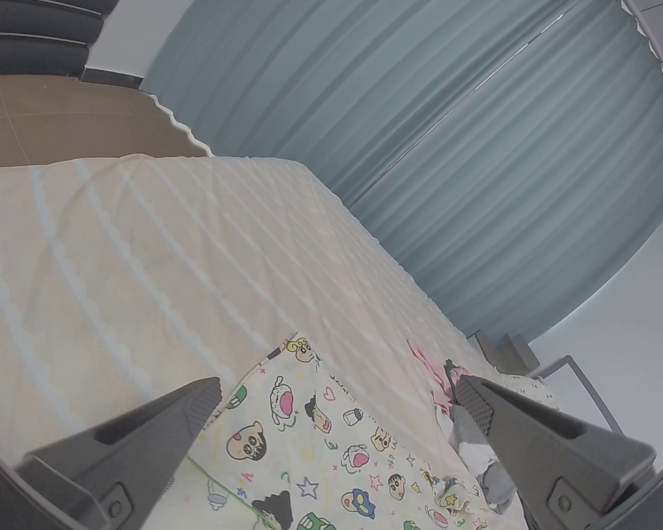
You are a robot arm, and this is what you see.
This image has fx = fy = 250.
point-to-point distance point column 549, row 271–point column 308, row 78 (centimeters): 191
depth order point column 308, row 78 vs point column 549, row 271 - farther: point column 549, row 271
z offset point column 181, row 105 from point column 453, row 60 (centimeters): 34
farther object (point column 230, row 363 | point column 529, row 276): point column 529, row 276
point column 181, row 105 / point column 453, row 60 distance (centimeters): 164
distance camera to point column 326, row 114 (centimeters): 123
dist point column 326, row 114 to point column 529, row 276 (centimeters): 161
